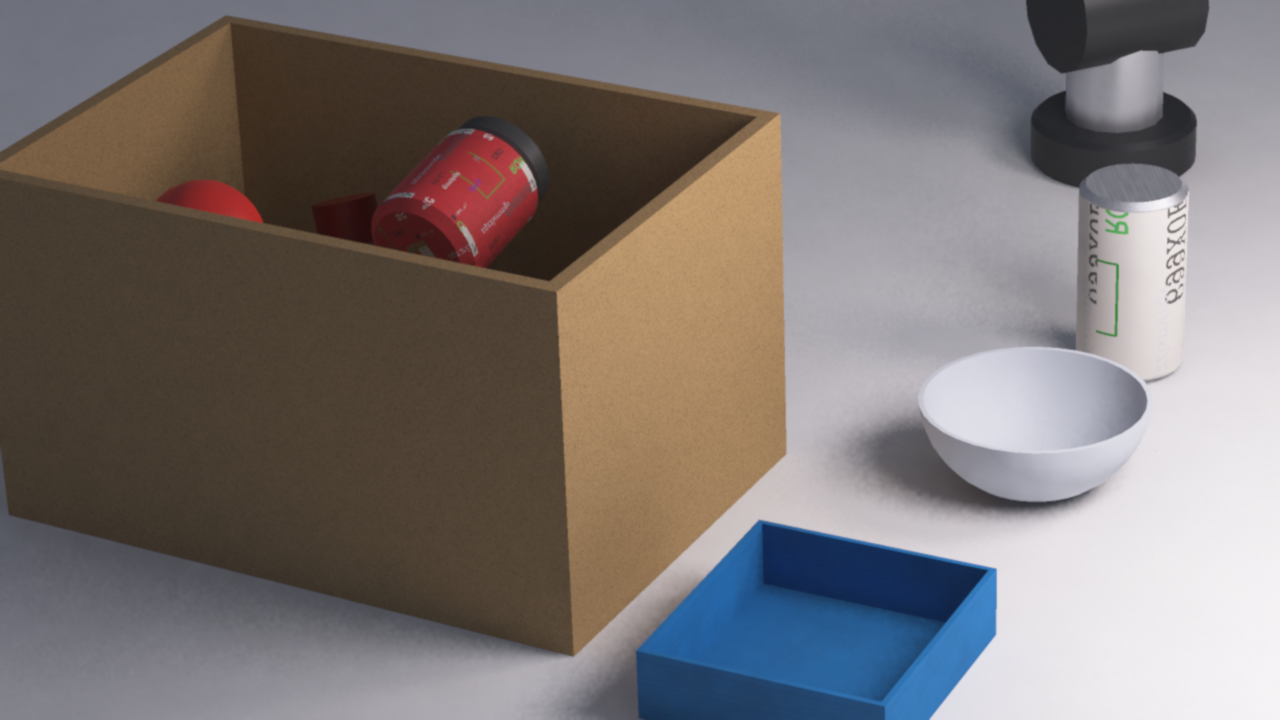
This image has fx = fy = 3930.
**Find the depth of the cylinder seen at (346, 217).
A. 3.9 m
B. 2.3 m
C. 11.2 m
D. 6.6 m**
B.

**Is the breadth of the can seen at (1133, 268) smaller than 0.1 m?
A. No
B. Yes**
B.

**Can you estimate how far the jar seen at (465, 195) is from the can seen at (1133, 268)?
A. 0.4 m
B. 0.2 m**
A.

